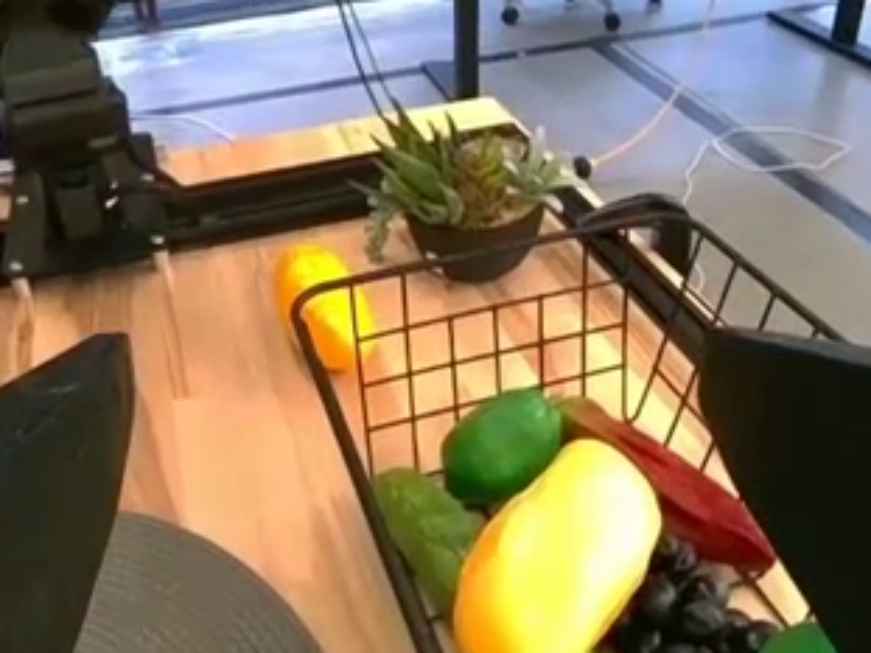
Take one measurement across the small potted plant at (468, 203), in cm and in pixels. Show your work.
True size ≈ 11.3 cm
Edges: (378, 181), (539, 221)
Size in pixels = √((539 - 378)² + (221 - 181)²) = 166 px
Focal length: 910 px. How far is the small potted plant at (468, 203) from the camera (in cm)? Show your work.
Distance from the camera = focal length × true size / size in pixels = 910 × 11.3 / 166 = 61.9 cm
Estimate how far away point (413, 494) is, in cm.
44.2
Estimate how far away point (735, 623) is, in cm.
38.2
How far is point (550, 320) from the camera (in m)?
0.602
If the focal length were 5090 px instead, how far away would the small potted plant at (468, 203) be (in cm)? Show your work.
Distance from the camera = focal length × true size / size in pixels = 5090 × 11.3 / 166 = 346.5 cm
